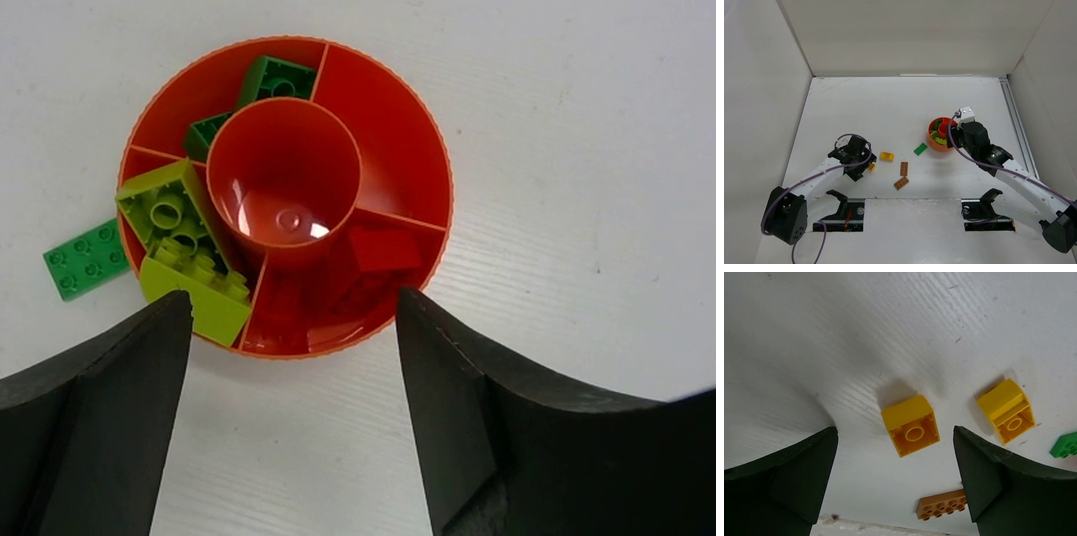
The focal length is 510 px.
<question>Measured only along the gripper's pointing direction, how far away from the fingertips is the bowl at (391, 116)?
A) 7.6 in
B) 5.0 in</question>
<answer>B</answer>
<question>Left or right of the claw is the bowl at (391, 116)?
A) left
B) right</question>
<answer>B</answer>
